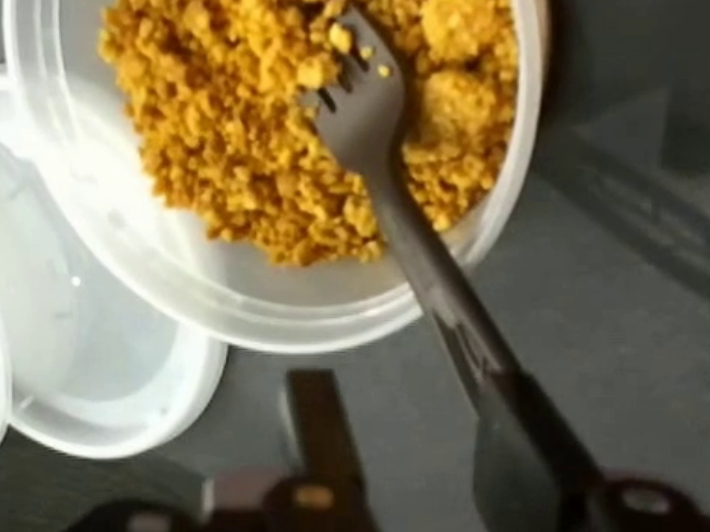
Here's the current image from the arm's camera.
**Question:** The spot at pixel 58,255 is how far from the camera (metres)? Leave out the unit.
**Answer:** 0.318

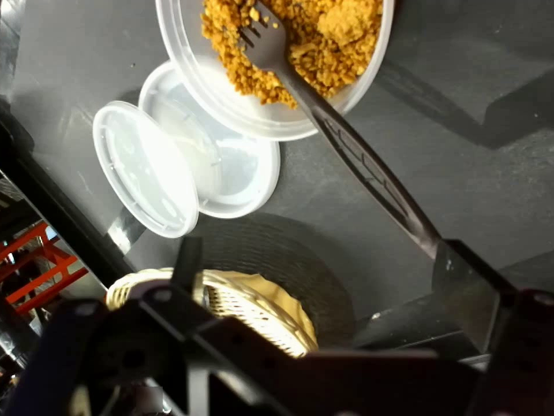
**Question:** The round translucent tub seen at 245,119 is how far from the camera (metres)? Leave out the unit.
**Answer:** 0.232

